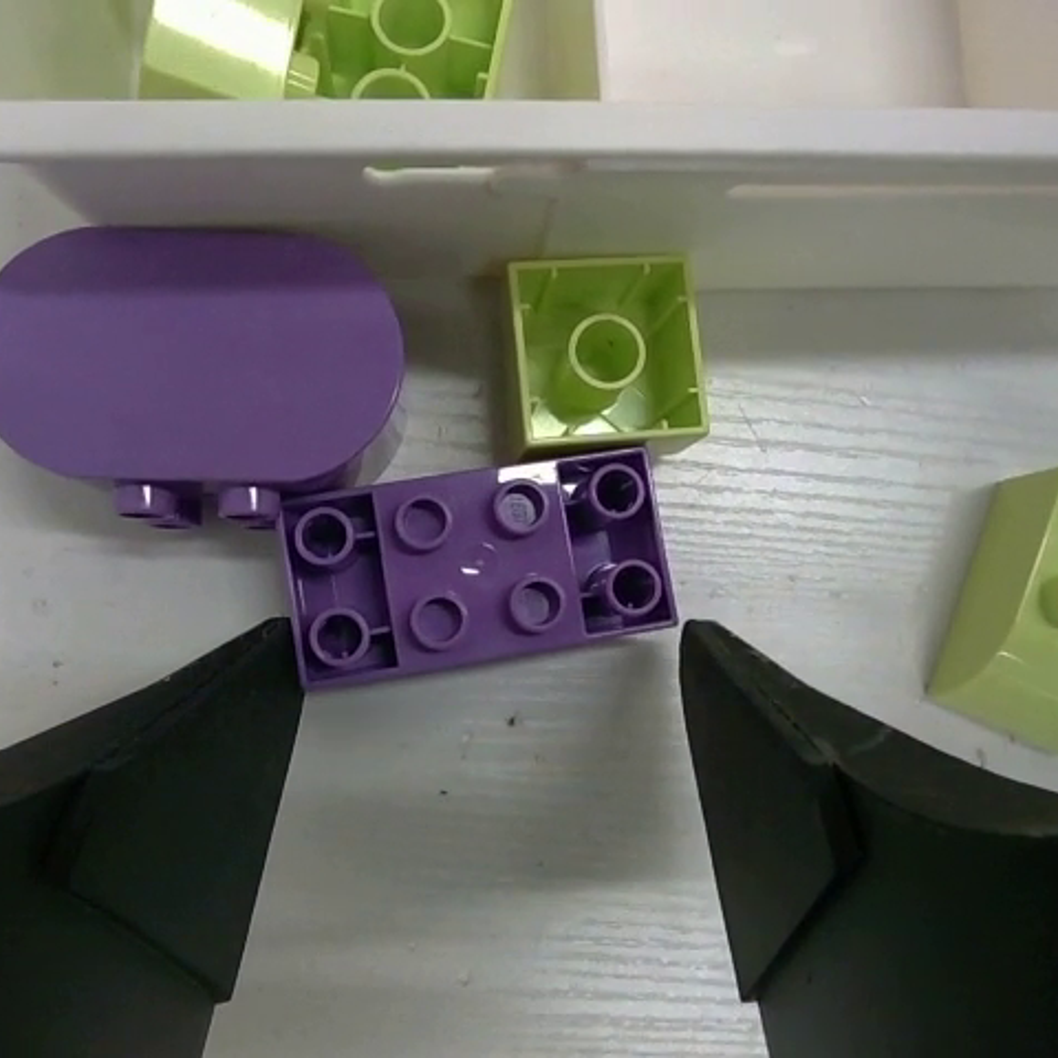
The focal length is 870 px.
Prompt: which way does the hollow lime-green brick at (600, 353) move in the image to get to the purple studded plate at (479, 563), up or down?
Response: Down.

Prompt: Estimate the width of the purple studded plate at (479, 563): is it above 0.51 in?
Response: Yes.

